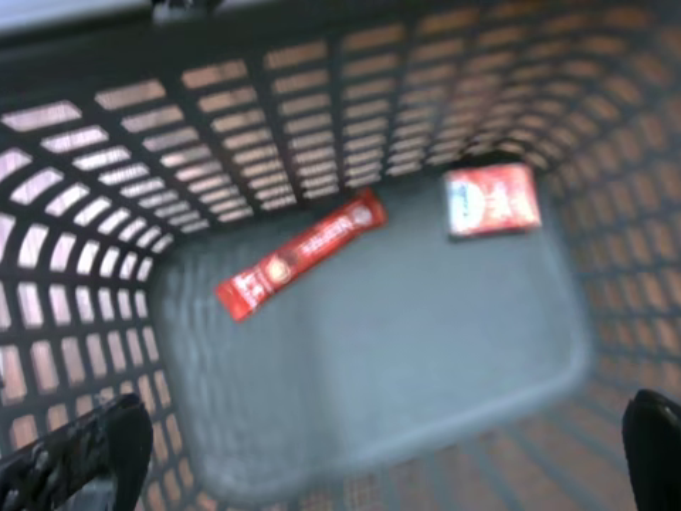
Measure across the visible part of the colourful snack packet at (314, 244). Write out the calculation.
True size ≈ 15.5 cm
Edge pixels: (226, 306), (378, 201)
Size in pixels = √((378 - 226)² + (306 - 201)²) = 185 px
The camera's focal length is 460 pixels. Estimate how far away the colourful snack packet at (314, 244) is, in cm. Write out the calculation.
Depth = focal length × true size / size in pixels = 460 × 15.5 / 185 = 38.5 cm
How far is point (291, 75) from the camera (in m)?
0.220
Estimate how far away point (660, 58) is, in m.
0.259
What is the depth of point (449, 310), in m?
0.403
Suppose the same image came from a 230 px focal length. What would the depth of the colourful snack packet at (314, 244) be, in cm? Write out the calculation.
Depth = focal length × true size / size in pixels = 230 × 15.5 / 185 = 19.3 cm
